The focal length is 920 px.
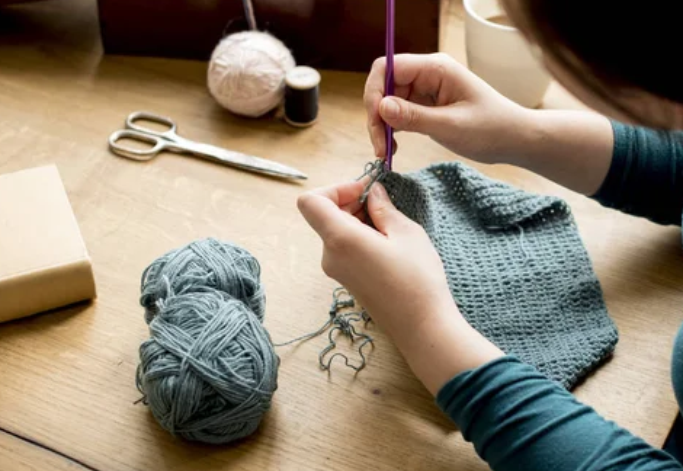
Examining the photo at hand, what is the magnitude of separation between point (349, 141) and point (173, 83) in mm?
227

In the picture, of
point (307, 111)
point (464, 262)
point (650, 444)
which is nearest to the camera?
point (650, 444)

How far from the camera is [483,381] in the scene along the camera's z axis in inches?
25.4

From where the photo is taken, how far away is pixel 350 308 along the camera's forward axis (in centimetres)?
80

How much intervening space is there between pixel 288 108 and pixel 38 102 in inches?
10.9

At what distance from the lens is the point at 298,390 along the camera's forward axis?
2.42ft

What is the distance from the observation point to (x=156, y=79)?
105 cm

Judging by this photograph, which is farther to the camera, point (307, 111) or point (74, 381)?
point (307, 111)

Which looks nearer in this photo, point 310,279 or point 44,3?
point 310,279

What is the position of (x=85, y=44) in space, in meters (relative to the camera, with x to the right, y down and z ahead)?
(-0.31, -0.23, 1.10)

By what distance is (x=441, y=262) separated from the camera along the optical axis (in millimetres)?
747

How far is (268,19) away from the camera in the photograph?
1.04 metres

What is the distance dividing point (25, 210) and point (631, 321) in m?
0.53

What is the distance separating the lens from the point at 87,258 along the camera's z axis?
2.51ft

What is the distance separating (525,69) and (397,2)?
156mm

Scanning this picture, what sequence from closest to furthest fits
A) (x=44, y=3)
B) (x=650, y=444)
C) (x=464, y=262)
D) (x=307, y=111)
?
(x=650, y=444) < (x=464, y=262) < (x=307, y=111) < (x=44, y=3)

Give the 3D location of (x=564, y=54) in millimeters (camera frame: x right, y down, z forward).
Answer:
(113, -92, 462)

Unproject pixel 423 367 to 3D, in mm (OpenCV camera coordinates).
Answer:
(61, 97, 678)

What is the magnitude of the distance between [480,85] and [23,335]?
1.48 ft

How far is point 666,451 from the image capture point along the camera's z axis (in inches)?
27.5

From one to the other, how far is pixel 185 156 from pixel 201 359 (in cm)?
33

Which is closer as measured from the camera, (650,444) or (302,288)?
(650,444)

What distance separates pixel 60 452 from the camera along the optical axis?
0.69 meters
